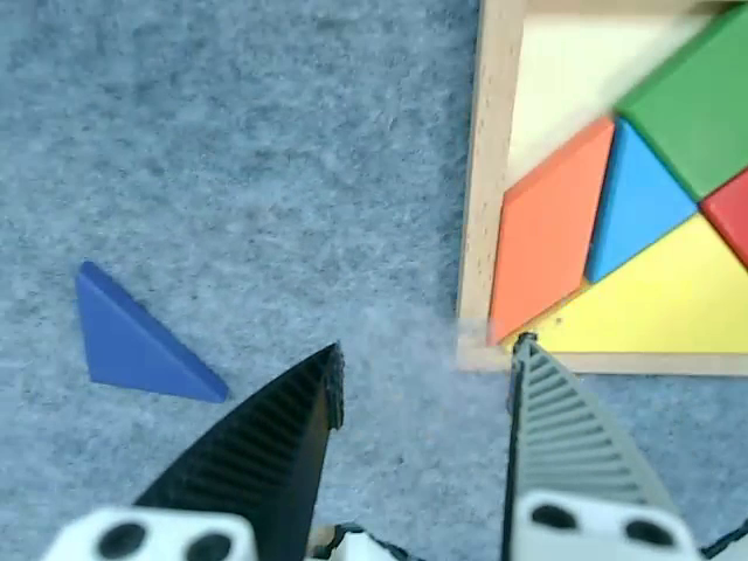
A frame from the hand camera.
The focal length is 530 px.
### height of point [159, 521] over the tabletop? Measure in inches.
4.0

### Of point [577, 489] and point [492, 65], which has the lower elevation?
point [492, 65]

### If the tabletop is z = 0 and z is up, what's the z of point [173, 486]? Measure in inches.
3.7

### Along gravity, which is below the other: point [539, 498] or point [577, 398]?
point [577, 398]

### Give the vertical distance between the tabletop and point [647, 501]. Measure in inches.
3.7

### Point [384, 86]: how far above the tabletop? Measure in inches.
0.0

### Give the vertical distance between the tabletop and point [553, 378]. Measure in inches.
2.5

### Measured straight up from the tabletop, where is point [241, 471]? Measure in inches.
3.5

